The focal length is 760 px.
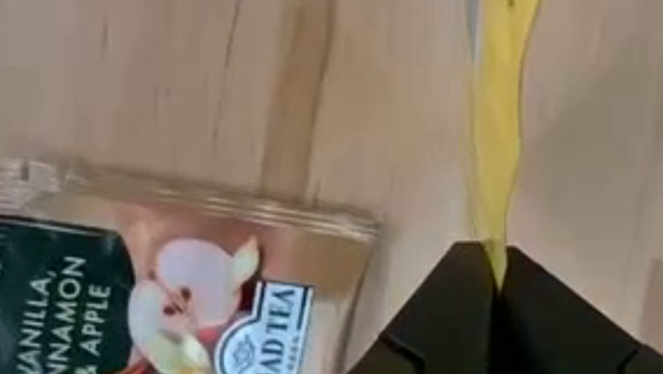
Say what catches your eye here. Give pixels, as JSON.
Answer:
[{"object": "thin yellow strip", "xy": [500, 8]}]

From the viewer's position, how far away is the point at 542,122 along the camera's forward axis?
0.165 metres

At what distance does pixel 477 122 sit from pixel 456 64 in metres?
0.013

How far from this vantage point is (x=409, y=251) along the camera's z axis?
16.8cm

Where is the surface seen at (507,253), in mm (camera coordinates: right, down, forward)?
(24, 9, 101)

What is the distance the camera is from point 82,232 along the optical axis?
0.160m

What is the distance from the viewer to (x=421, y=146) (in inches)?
6.44

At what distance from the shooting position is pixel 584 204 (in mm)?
170

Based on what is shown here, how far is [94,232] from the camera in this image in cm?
16.0

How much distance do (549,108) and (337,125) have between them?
48 mm

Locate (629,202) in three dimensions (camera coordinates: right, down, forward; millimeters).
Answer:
(70, 4, 171)

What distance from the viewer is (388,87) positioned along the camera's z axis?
0.526ft

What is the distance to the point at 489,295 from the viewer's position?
8.7 cm

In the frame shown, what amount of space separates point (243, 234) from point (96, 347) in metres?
0.037

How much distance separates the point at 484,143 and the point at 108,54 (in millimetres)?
78
